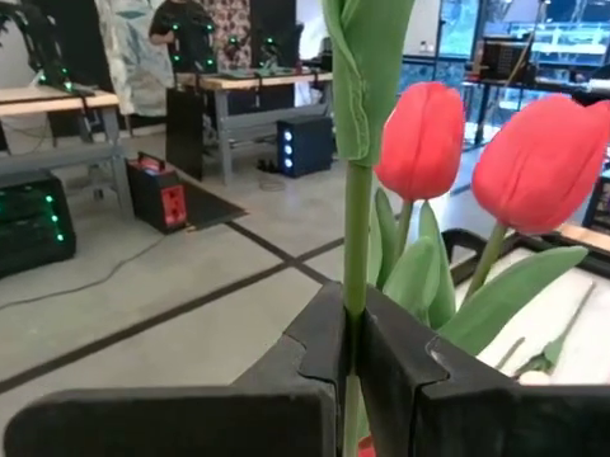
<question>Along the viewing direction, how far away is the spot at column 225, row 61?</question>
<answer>The camera depth at the spot at column 225, row 61 is 3.39 metres.</answer>
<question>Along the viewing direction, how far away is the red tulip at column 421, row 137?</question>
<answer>The camera depth at the red tulip at column 421, row 137 is 0.17 metres.</answer>
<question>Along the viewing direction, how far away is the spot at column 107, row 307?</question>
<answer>The camera depth at the spot at column 107, row 307 is 1.88 metres.</answer>
